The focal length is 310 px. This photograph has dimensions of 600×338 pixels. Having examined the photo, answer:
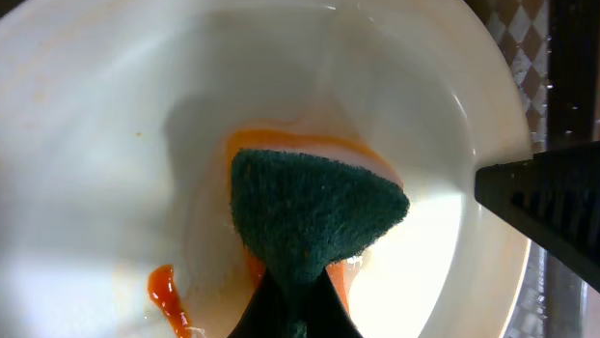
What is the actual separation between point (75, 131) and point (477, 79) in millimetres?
145

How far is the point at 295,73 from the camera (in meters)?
0.097

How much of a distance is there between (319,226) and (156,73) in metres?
0.060

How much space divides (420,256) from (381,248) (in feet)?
0.072

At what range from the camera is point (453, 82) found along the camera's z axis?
0.124 metres

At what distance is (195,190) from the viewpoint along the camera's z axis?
0.092 metres

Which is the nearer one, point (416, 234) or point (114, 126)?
point (114, 126)

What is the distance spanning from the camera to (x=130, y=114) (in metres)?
0.084

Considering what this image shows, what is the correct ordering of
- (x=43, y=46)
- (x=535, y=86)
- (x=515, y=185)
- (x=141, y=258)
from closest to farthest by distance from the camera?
(x=43, y=46) < (x=141, y=258) < (x=515, y=185) < (x=535, y=86)

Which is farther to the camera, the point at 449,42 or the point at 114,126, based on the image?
the point at 449,42

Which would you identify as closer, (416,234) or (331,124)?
(331,124)

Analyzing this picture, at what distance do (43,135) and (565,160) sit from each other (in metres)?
0.154

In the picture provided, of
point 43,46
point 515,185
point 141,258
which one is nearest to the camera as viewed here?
point 43,46

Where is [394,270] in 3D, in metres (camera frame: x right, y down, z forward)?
(0.039, 0.042, 0.129)

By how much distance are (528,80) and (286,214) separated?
139 mm

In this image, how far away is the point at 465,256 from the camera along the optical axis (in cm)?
14.2

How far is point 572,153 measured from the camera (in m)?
0.102

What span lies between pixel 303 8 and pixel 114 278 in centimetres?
9.6

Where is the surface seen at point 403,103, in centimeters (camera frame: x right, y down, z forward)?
(3.9, -2.4, 11.7)

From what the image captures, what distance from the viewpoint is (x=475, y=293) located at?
0.145 metres

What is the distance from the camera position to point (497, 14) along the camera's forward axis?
0.429ft

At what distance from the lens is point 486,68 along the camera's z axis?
0.436 ft

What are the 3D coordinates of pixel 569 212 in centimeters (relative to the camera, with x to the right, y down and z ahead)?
(9.1, 1.5, 10.5)
